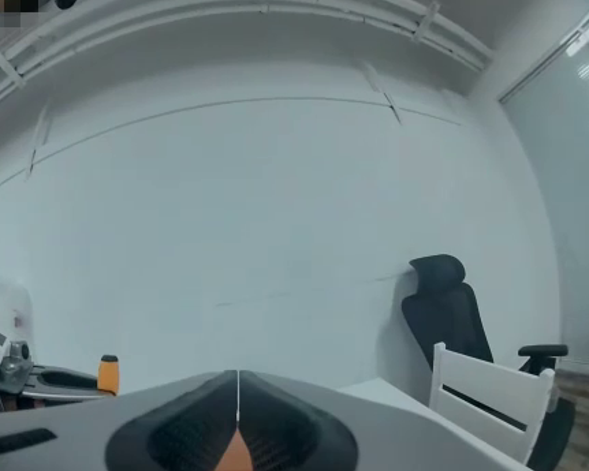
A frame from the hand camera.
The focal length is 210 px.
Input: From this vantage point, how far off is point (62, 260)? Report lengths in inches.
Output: about 24.1 inches
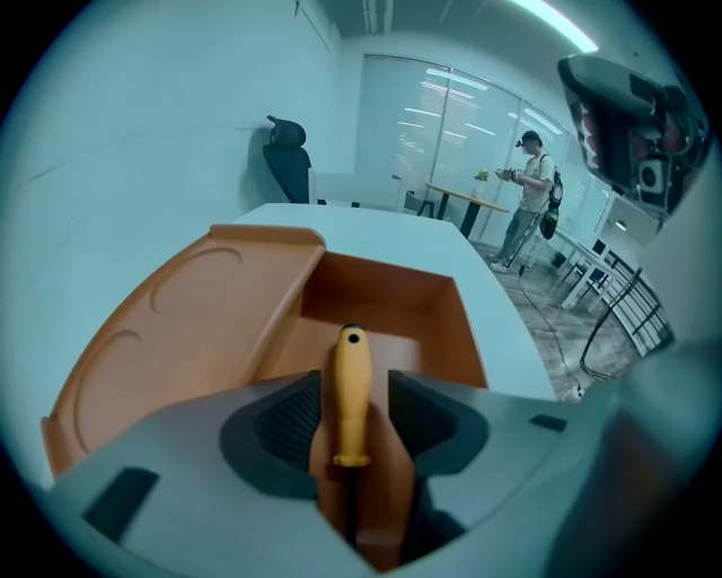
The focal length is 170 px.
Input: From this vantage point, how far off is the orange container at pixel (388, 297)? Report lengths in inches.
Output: about 6.6 inches
